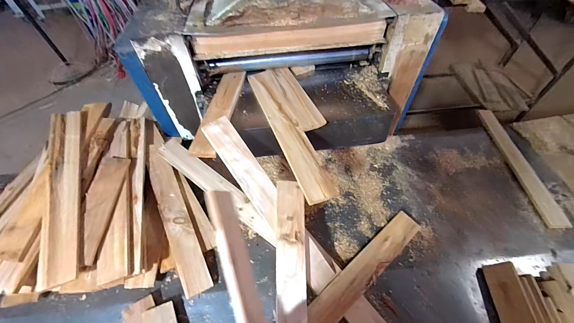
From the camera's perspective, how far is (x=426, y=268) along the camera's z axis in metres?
0.651

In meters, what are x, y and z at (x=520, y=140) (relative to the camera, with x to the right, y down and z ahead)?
(0.842, -0.074, 0.875)

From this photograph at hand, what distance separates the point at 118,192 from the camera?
65.2 cm

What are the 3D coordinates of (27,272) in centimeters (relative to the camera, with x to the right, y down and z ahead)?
(-56.6, 24.1, 53.0)

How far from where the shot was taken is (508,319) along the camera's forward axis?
555 mm

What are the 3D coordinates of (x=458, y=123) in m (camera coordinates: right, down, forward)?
(1.228, -0.271, 1.737)

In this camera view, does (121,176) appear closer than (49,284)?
No

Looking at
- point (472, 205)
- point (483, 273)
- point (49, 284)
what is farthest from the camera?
point (472, 205)

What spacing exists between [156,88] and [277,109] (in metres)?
0.354

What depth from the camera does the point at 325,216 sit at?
759mm

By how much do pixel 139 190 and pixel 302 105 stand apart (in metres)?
0.511

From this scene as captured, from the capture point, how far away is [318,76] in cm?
77.0

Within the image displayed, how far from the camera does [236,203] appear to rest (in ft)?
2.377

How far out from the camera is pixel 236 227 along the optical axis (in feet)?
1.647

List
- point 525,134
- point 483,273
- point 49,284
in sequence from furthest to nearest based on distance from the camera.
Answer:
1. point 525,134
2. point 483,273
3. point 49,284

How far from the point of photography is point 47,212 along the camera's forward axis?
57.4 centimetres

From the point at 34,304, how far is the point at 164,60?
2.345 ft

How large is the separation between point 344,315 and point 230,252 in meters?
0.324

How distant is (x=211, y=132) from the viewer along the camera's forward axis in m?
0.562

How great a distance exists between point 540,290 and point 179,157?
0.992 metres

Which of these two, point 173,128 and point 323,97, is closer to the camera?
point 323,97

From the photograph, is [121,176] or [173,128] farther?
[173,128]

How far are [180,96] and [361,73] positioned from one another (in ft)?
1.850
